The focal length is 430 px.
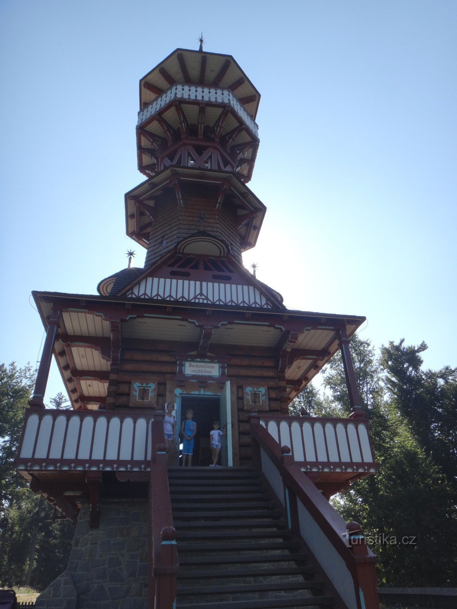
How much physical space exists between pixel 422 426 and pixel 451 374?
5.49 metres

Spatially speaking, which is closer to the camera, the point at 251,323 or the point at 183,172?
the point at 251,323

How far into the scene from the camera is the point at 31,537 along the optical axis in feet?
133

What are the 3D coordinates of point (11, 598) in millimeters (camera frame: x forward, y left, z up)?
(9289, 4638, -6295)

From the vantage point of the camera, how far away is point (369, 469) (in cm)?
905

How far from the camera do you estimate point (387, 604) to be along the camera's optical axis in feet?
45.4

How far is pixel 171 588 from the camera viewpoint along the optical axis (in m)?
4.15

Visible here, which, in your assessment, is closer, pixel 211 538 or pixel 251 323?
pixel 211 538

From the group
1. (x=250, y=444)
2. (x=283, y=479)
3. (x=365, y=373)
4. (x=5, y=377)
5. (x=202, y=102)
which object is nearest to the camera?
(x=283, y=479)

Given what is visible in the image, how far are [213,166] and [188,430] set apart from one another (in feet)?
34.0

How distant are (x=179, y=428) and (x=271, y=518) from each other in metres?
4.09

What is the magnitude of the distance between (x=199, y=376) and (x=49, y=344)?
3.61 m

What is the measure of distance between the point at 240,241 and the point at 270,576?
483 inches

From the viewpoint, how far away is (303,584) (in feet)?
17.2

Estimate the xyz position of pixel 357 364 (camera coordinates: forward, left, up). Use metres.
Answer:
(30.08, -8.97, -4.16)

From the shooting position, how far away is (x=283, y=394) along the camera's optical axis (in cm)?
1116

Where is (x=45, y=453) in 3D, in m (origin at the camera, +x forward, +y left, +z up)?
(7.96, 3.37, -2.74)

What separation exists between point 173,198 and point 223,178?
79.2 inches

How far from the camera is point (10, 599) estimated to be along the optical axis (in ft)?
30.1

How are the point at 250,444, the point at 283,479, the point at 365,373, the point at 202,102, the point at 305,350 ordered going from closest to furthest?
the point at 283,479, the point at 250,444, the point at 305,350, the point at 202,102, the point at 365,373

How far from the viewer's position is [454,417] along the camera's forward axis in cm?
2697

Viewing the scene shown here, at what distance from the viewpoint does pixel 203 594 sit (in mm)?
5039

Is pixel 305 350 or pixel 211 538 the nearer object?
pixel 211 538
